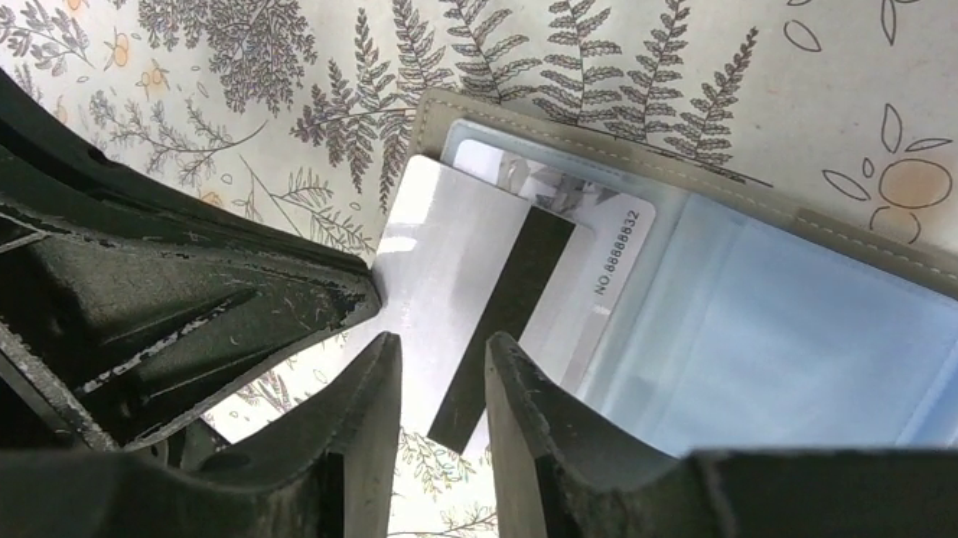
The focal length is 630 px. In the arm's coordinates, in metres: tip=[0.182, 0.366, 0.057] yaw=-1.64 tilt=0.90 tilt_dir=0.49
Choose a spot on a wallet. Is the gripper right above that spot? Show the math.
Wallet: at (947, 312)
Spot straight below the gripper: (511, 318)
Error right in the picture ≈ 0.098 m
Error up in the picture ≈ 0.011 m
Picture right, in the arm's axes = (cos(yaw), sin(yaw)) = (cos(-1.64), sin(-1.64)) = (-0.069, -0.998)
Picture up, in the arm's axes = (-sin(yaw), cos(yaw)) = (0.998, -0.069)
Move = error right · picture right + error up · picture up = 0.098 · (-0.069, -0.998) + 0.011 · (0.998, -0.069) = (0.004, -0.099) m
Goal = tip + move = (0.182, 0.366) + (0.004, -0.099) = (0.186, 0.267) m
Length of the move = √(0.004² + (-0.099)²) = 0.099 m
Lined up (within 0.02 m)? 0.099 ≥ 0.02, so no
